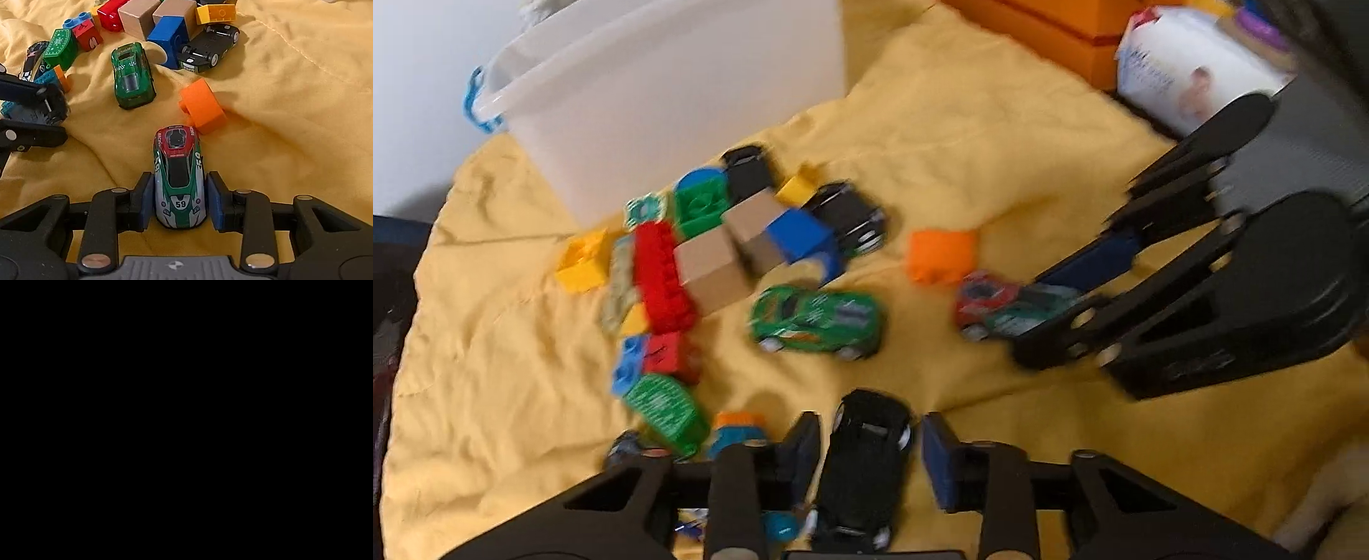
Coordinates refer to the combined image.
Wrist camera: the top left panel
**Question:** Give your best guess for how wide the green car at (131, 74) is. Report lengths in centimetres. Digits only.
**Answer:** 2.8

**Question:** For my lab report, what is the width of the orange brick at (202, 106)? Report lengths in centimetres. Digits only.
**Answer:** 2.2

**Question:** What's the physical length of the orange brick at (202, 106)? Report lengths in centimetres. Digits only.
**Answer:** 3.5

